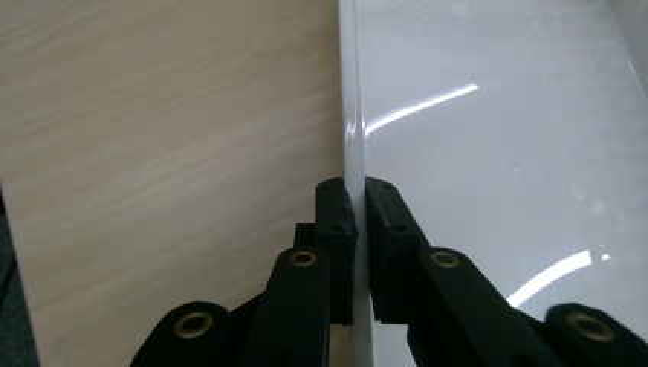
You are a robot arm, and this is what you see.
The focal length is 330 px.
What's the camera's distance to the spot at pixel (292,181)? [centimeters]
18.2 cm

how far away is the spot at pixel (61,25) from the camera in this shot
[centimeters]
21.6 cm

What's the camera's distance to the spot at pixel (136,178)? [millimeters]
181 mm

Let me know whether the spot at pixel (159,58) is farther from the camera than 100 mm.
yep

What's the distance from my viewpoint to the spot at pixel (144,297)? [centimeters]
16.0 cm

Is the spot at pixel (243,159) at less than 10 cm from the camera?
nope

